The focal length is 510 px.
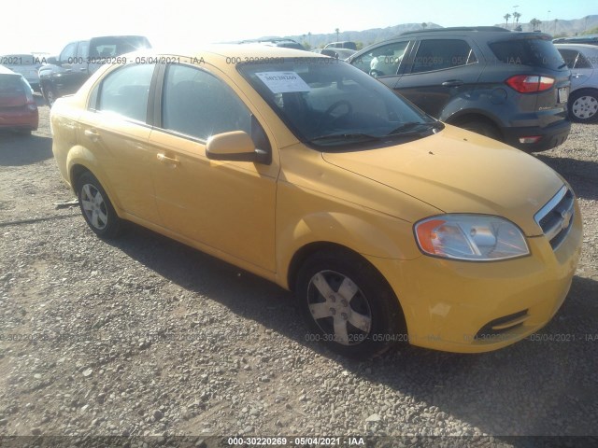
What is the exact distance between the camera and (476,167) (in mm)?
2838

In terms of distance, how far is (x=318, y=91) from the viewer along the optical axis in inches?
132

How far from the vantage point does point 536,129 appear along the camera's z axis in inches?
221

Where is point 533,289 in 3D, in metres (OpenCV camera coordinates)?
(1.12, 0.31, 2.42)

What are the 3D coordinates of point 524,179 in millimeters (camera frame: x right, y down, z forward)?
(1252, -246, 2820)

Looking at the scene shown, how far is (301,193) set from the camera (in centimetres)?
273

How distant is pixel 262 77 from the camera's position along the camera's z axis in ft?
10.5

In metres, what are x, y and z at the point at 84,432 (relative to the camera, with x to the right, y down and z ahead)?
(-1.02, 0.99, 2.41)

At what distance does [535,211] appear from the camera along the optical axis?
8.46 feet

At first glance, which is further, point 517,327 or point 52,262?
point 52,262

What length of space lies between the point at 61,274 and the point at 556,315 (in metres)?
3.57

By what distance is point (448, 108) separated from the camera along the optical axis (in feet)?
19.9

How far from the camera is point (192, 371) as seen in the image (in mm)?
2805

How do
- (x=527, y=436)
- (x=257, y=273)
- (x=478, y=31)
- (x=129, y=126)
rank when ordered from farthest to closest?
(x=478, y=31) → (x=129, y=126) → (x=257, y=273) → (x=527, y=436)

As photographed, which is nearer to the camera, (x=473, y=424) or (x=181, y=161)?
(x=473, y=424)

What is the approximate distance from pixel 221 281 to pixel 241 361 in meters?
1.02

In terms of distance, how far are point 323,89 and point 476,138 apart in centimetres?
111

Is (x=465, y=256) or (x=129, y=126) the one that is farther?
(x=129, y=126)

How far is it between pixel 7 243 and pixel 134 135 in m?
1.89

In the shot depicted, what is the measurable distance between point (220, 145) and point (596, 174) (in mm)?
5272

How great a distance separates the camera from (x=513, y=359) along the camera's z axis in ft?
9.22

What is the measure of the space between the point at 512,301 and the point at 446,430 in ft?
2.22

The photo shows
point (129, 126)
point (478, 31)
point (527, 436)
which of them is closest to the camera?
point (527, 436)
